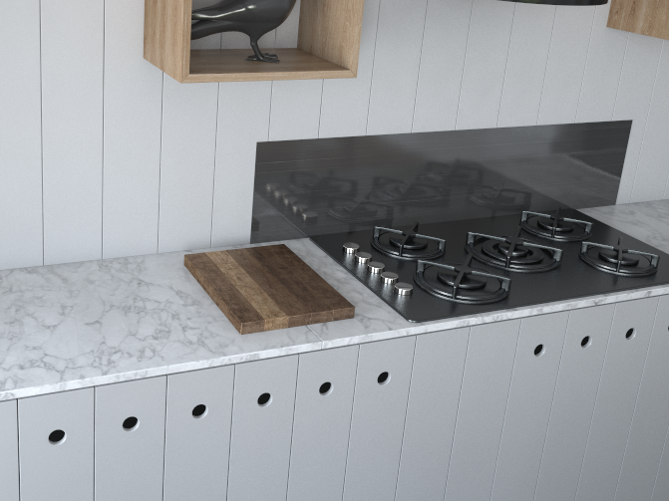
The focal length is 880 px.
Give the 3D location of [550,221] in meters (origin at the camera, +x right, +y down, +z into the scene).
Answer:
(0.66, -0.09, 2.80)

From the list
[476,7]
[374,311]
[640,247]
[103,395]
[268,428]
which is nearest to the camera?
[103,395]

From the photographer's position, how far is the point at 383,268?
236cm

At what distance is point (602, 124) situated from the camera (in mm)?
2932

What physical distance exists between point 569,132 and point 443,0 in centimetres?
68

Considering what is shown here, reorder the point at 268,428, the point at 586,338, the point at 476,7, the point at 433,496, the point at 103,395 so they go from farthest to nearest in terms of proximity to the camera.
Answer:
the point at 586,338, the point at 476,7, the point at 433,496, the point at 268,428, the point at 103,395

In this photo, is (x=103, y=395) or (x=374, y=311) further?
(x=374, y=311)

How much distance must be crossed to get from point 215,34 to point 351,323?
0.80m

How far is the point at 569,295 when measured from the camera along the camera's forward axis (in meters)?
2.35

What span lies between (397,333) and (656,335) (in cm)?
85

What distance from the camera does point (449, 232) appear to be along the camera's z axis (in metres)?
2.69

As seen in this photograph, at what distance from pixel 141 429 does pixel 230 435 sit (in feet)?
0.71

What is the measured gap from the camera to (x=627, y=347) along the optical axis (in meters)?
2.49

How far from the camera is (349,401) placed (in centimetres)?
210

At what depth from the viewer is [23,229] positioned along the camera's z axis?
2.15 m

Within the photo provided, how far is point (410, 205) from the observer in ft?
8.83

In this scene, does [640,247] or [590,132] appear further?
[590,132]

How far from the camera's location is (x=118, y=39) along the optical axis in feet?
6.82

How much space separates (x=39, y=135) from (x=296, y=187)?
739 millimetres

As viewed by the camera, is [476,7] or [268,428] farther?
[476,7]

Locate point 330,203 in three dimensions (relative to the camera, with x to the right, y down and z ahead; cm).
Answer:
(-1, -14, 255)

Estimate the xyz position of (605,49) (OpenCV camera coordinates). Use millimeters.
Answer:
(845, -634, 2821)

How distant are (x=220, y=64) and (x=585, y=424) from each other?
1.41m
